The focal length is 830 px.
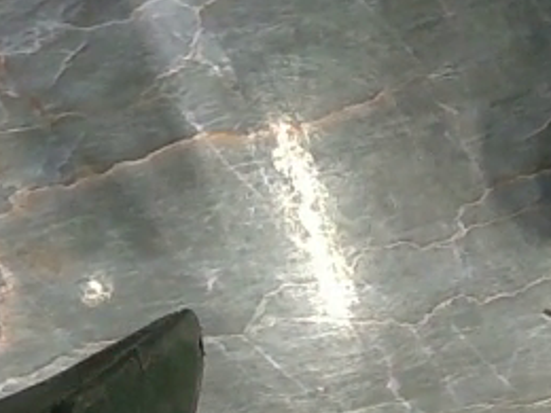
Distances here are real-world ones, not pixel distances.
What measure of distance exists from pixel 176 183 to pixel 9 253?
1.46 inches

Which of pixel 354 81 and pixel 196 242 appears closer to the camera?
pixel 354 81

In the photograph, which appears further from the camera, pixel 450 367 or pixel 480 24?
pixel 450 367

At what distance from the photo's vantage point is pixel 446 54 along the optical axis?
13.7 cm

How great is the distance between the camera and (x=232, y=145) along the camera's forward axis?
0.152 m

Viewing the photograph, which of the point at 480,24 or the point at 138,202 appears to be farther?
the point at 138,202

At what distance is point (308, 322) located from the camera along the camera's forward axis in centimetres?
19.2

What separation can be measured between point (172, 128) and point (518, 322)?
0.322ft

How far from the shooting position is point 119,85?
0.142 m

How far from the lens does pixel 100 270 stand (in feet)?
0.576

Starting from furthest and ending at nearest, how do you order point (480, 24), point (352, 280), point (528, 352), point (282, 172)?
point (528, 352), point (352, 280), point (282, 172), point (480, 24)

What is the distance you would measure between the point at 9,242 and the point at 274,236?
1.93 inches

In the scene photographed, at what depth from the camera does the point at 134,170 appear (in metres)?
0.156

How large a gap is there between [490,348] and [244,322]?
2.44 inches

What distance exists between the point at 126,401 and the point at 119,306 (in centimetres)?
6.7

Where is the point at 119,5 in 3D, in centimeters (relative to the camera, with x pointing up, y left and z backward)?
(3.0, 2.2, -13.1)

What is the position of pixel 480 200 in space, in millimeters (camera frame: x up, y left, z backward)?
(1, -41, -164)

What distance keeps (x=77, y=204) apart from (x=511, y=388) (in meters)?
0.124

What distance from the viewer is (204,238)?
0.556ft

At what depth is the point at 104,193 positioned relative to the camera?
0.525 feet

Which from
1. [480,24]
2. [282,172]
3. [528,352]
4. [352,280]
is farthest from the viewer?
[528,352]

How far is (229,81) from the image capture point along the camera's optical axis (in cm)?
14.1

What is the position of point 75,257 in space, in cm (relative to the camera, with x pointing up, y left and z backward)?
(-1.0, 3.8, -17.3)
